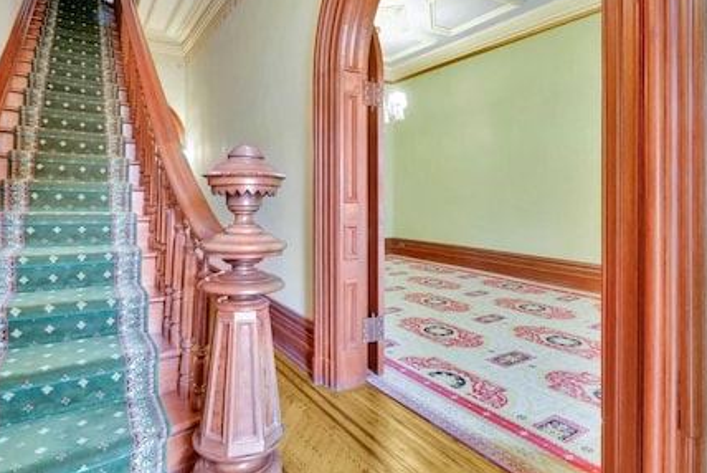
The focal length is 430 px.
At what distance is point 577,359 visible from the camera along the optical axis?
9.70ft

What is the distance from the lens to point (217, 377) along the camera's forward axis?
125 cm

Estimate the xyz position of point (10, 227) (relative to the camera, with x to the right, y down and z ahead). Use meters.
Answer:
(-1.70, -0.05, 2.00)

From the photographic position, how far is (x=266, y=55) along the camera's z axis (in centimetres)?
321

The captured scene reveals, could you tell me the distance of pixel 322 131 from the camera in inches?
95.8

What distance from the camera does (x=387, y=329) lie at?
11.4 ft

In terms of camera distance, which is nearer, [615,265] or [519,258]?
[615,265]

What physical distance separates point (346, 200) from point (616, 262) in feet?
4.78

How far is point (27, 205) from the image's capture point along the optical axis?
2.21 metres

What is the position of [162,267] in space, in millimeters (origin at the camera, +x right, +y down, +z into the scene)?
(-932, 141, 2030)

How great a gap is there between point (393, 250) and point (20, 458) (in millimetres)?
6015

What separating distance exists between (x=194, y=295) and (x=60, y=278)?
0.86m

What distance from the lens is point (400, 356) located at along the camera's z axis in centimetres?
293

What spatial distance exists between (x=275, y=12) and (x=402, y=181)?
13.4 feet

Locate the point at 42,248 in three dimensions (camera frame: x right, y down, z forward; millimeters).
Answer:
(-1516, 55, 1982)

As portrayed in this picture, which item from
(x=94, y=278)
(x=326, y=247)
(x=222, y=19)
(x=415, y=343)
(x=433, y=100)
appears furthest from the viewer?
(x=433, y=100)

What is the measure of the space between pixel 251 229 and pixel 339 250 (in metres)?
1.22

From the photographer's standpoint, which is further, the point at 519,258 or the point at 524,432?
the point at 519,258

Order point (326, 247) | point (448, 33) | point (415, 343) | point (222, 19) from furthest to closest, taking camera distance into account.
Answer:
point (448, 33) > point (222, 19) > point (415, 343) > point (326, 247)

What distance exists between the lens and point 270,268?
10.6 feet

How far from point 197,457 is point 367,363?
4.22ft

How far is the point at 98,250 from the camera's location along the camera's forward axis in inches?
80.2

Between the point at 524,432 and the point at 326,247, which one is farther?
the point at 326,247
